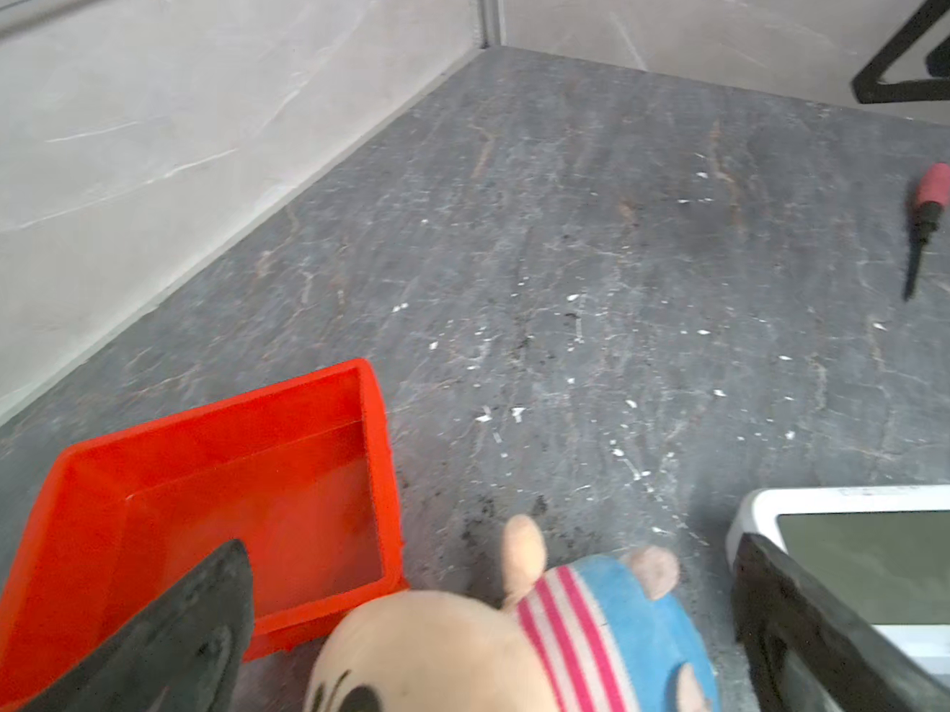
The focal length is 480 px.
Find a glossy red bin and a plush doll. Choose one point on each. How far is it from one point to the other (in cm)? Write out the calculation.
Glossy red bin: at (265, 468), depth ≈ 33.6 cm
Plush doll: at (582, 669), depth ≈ 19.4 cm
Difference in the image plane ≈ 19.6 cm
Depth difference = 33.6 - 19.4 = 14.2 cm
Total distance = √(difference in the image plane² + depth difference²) = √(19.6² + 14.2²) = 24.2 cm
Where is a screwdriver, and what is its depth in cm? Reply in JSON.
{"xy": [933, 192], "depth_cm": 42.6}
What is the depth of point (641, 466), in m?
0.314
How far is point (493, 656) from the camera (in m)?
0.198
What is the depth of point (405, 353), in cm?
39.4
